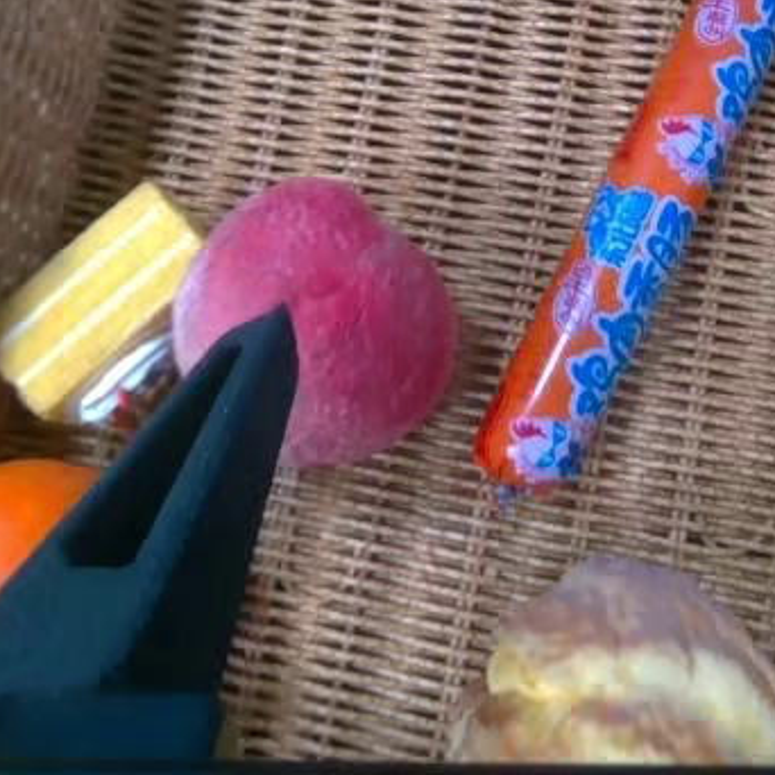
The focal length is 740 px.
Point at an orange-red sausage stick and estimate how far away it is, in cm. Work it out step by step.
Pixel: (622, 257)
Edges: (589, 209), (681, 253)
Size in the image = sqrt((681 - 589)^2 + (253 - 209)^2) = 102 px
True size ≈ 2.8 cm
Distance = focal length * true size / size in the image = 740 * 2.8 / 102 = 20.3 cm
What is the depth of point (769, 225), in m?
0.23
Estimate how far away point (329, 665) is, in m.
0.21
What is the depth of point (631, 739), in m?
0.14
